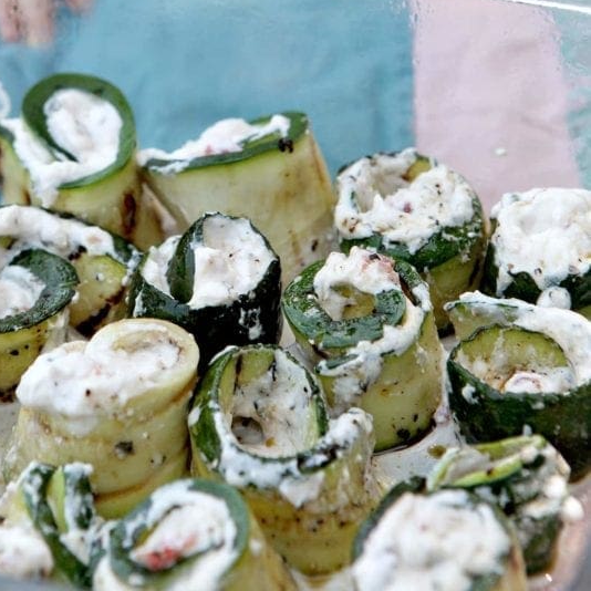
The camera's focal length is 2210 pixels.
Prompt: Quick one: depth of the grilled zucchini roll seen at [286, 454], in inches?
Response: 17.4 in.

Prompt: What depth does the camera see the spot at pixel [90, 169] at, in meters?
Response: 0.508 m.

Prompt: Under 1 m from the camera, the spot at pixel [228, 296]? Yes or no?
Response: Yes.

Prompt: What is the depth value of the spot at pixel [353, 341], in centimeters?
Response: 45.9 cm.

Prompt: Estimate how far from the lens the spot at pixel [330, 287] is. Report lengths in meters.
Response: 0.468 m.

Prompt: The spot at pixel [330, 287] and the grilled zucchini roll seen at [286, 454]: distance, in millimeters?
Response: 41 mm.

